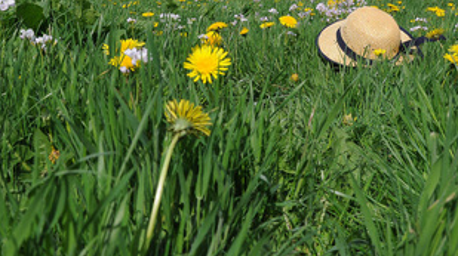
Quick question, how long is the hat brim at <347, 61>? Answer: 0.28 m
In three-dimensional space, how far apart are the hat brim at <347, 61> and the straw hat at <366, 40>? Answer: 0.07 m
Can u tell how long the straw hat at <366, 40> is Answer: 0.28 m
